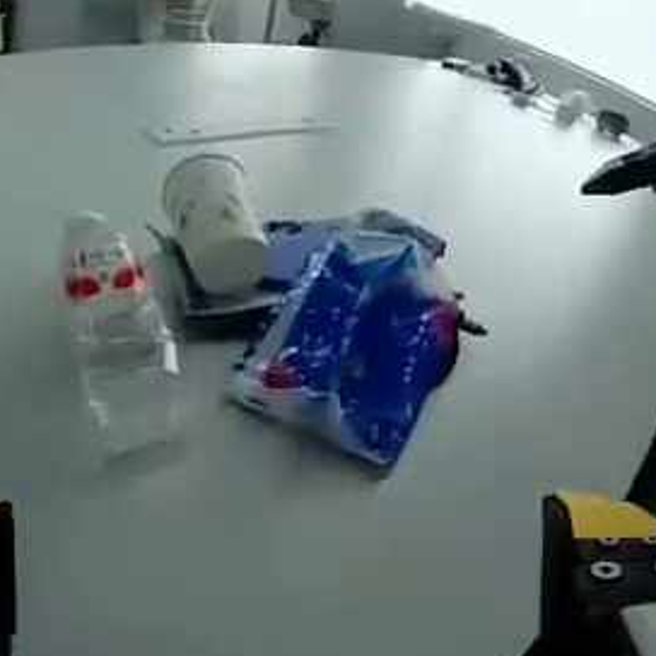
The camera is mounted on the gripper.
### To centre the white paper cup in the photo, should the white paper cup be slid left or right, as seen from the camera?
right

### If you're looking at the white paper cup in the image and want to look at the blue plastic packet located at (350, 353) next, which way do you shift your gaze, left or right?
right

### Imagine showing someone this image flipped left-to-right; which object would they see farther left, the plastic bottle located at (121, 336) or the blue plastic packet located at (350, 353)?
the blue plastic packet

